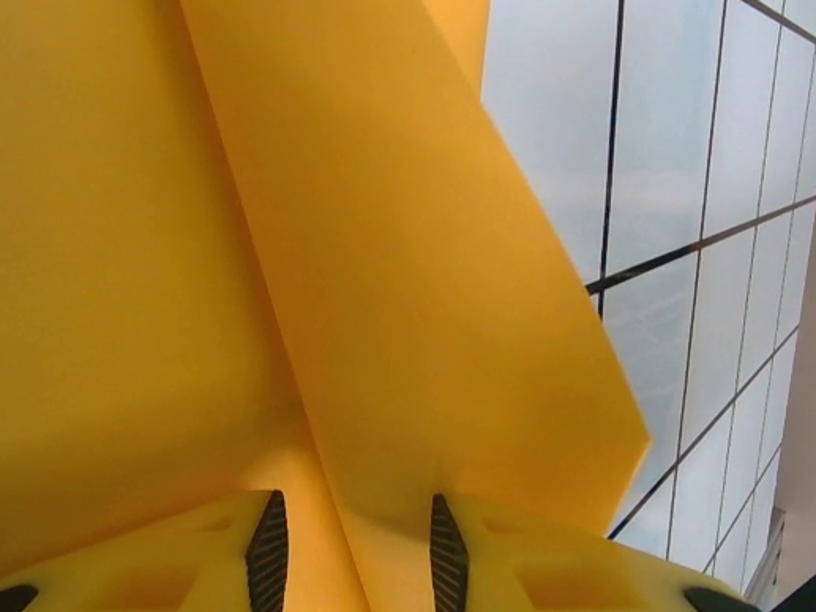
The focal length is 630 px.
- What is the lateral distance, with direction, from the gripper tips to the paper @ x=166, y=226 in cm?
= left by 2.6
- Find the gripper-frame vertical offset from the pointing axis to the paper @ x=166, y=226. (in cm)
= up by 4.4
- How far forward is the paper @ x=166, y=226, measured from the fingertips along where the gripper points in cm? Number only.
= 0.9
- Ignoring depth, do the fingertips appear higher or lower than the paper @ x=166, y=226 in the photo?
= lower
